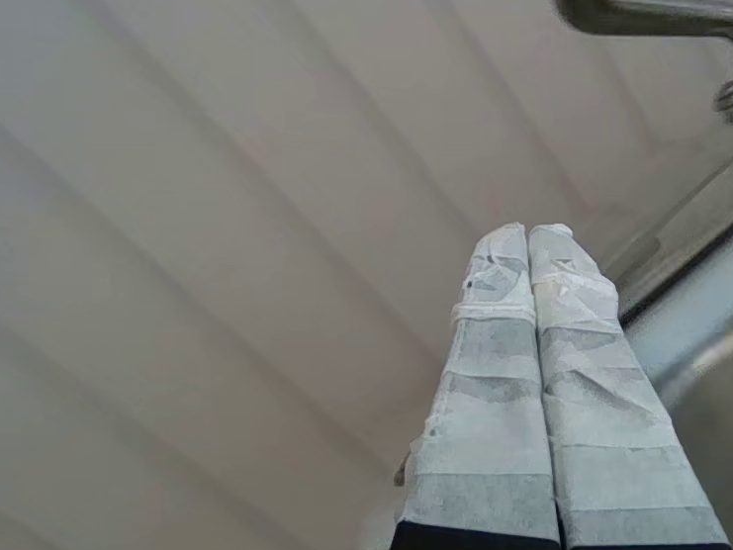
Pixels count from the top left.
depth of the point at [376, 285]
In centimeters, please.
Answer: Approx. 40.8 cm
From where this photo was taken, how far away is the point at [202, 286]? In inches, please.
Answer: Approx. 14.8 in
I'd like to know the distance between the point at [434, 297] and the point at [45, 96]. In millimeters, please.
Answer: Approx. 237 mm
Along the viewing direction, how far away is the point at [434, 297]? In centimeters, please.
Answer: Approx. 42.4 cm
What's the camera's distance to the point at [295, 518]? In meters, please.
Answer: Approx. 0.427 m
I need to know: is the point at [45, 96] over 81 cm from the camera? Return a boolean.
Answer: False
